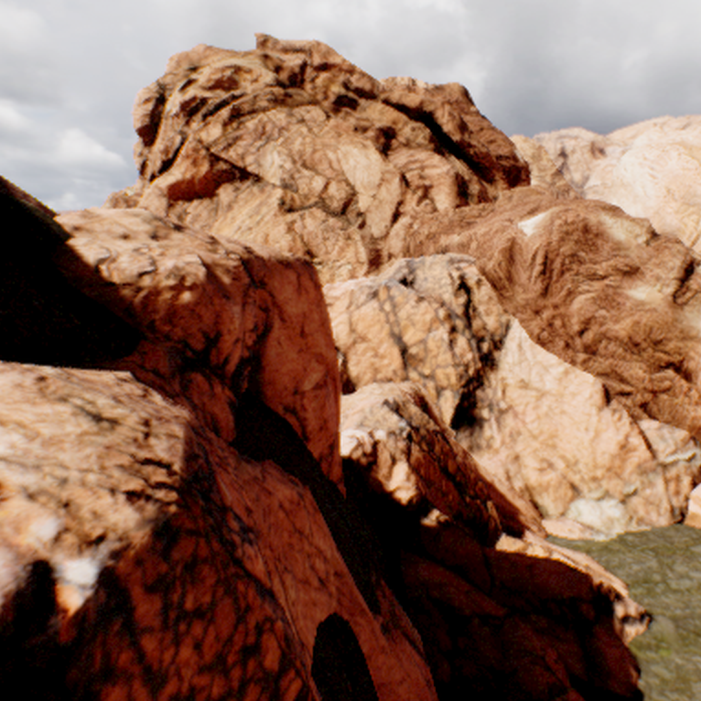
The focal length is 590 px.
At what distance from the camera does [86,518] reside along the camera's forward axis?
131 inches

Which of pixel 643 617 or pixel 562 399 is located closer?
pixel 643 617

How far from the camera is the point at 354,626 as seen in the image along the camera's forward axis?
8501 millimetres

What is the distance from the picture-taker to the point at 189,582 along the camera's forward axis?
353 centimetres

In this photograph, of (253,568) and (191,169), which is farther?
(191,169)

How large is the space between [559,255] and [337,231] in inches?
608

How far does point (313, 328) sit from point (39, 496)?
8.00 m

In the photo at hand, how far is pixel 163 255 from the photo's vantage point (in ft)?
26.7

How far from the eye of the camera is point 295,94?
142 feet

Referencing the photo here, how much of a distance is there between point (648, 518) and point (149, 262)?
22.5 metres

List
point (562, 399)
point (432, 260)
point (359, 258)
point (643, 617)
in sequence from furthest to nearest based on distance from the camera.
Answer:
point (359, 258) > point (432, 260) > point (562, 399) > point (643, 617)

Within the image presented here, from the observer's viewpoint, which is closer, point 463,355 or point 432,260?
point 463,355

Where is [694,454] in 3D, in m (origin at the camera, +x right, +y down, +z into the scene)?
(15.16, 4.58, 24.51)

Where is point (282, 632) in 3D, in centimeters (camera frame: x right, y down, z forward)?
(-39, 178, 415)

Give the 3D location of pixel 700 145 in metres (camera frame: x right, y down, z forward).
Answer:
(23.50, -13.77, 35.05)

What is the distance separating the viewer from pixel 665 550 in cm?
2043

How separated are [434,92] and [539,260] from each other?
1261 inches

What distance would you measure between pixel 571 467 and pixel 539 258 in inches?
395

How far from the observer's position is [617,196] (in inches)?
1428

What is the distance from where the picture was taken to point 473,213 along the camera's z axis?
37113 millimetres

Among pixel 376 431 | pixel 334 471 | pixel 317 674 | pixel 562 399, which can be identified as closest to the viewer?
pixel 317 674

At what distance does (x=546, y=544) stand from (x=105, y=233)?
17.3 metres

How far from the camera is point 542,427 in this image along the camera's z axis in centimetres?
2589
